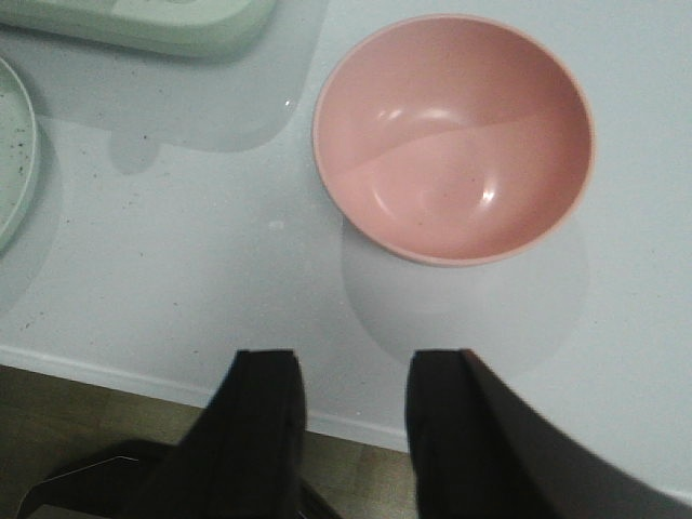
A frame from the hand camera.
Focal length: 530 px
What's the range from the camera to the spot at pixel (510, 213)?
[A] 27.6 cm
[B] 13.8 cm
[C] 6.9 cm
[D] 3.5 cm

[A] 27.6 cm

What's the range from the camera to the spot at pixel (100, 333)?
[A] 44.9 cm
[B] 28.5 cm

[B] 28.5 cm

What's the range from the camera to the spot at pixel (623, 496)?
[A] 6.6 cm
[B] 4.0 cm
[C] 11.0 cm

[A] 6.6 cm

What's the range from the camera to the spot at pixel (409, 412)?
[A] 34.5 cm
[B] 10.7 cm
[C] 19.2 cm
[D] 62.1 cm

[B] 10.7 cm

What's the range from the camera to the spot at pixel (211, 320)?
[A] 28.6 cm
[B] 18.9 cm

[A] 28.6 cm

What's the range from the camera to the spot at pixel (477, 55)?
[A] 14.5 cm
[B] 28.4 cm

[B] 28.4 cm

